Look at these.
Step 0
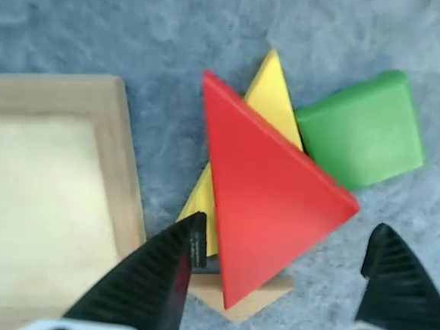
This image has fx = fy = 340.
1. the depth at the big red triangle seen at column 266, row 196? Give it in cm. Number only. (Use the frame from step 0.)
10.7
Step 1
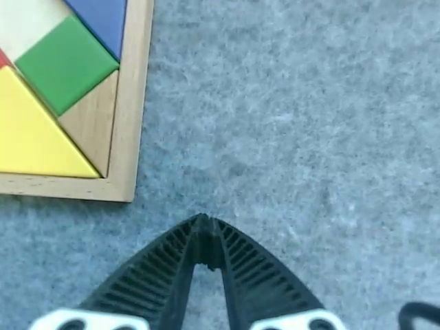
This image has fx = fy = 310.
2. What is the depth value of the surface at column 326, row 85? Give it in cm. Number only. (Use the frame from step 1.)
14.1
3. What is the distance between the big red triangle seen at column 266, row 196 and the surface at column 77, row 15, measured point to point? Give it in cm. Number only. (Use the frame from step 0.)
8.0
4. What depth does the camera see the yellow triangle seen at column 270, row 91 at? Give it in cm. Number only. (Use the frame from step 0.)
10.3
